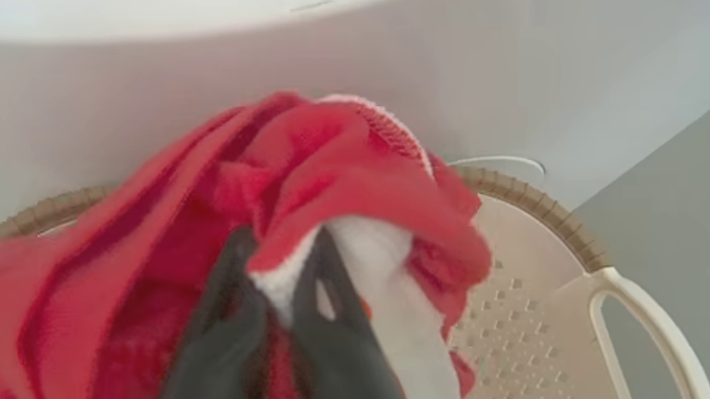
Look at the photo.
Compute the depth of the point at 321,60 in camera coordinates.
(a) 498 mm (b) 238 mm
(b) 238 mm
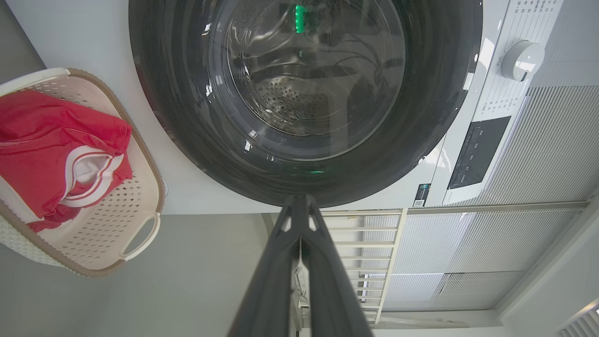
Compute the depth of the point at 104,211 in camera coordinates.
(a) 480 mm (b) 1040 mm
(a) 480 mm
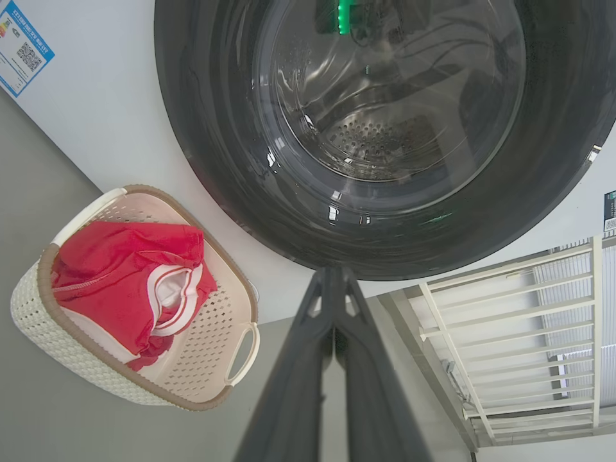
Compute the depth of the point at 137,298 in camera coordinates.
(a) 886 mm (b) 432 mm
(b) 432 mm
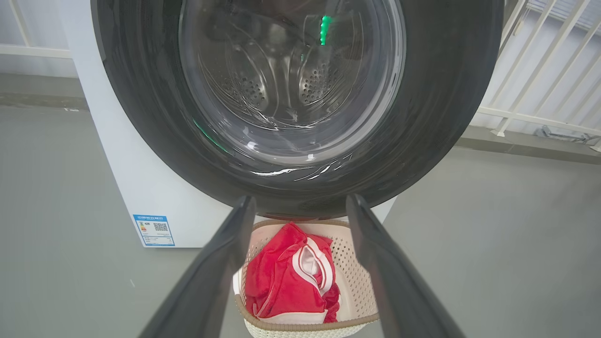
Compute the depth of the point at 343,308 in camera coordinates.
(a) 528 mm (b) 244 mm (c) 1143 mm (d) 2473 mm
(a) 528 mm
